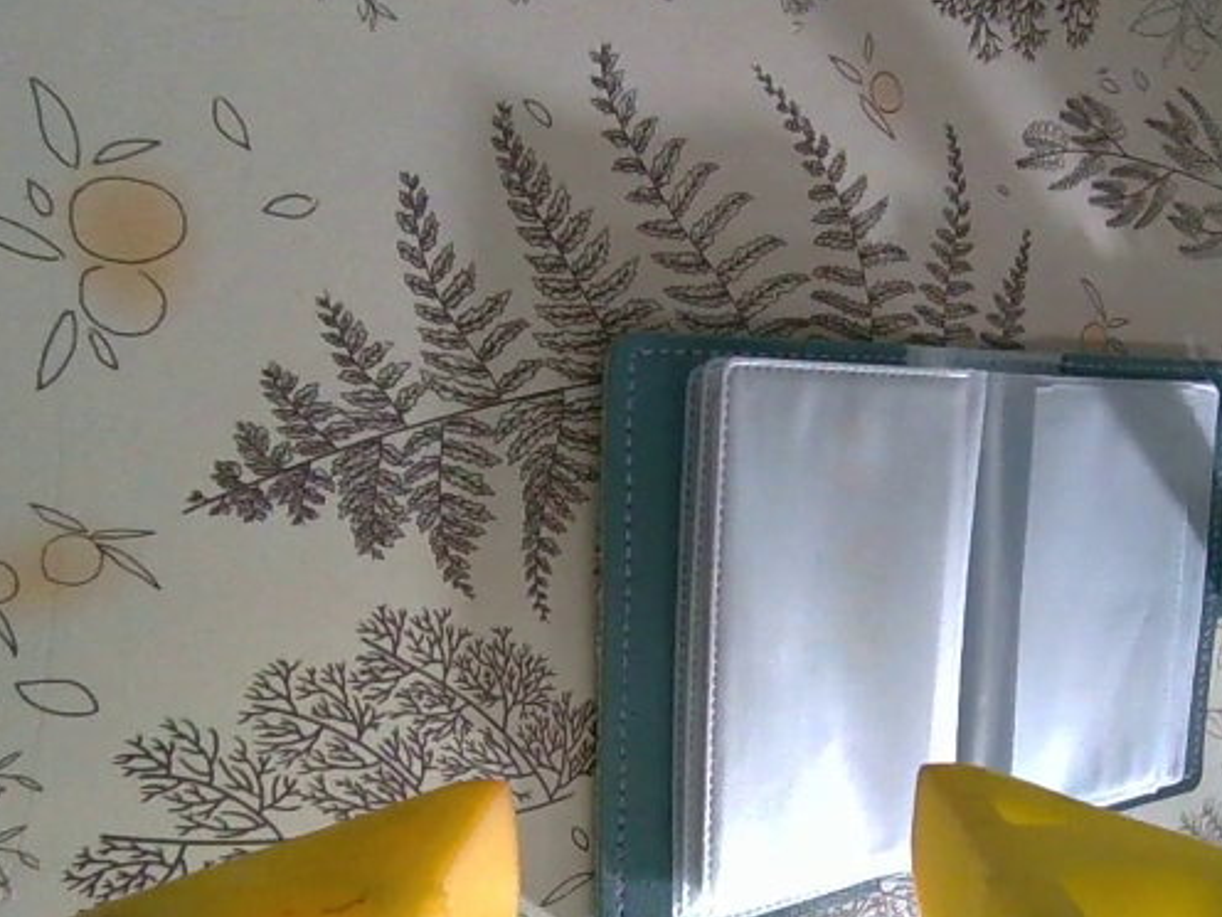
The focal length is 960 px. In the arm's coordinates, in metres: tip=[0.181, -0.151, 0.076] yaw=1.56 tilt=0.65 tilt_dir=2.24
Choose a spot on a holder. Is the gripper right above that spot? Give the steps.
Holder: pixel (888, 615)
Going straight down, the gripper lands at: (503, 669)
Gap right in the picture ≈ 0.069 m
Gap up in the picture ≈ 0.002 m
Picture right, in the arm's axes = (cos(yaw), sin(yaw)) = (cos(1.56), sin(1.56)) = (0.011, 1.000)
Picture up, in the arm's axes = (-sin(yaw), cos(yaw)) = (-1.000, 0.011)
Move = gap right × picture right + gap up × picture up = 0.069 × (0.011, 1.000) + 0.002 × (-1.000, 0.011) = (-0.001, 0.069) m
Goal = tip + move = (0.181, -0.151) + (-0.001, 0.069) = (0.180, -0.082) m
Length of the move = √((-0.001)² + 0.069²) = 0.069 m
Lined up (within 0.02 m)? 0.069 ≥ 0.02, so no
